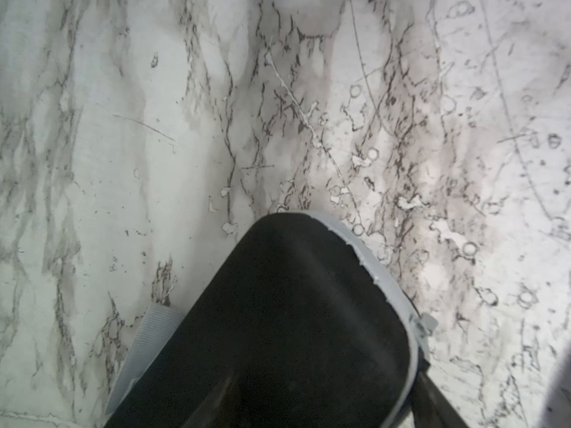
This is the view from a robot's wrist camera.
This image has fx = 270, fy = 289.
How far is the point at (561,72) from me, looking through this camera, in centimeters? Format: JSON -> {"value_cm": 9.2}
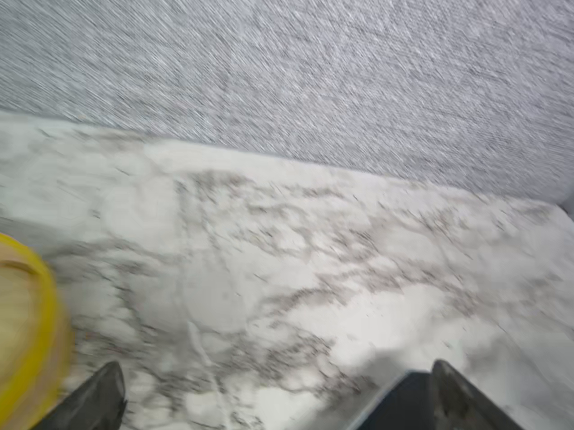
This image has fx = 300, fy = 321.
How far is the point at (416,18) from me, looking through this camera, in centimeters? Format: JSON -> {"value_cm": 40.1}
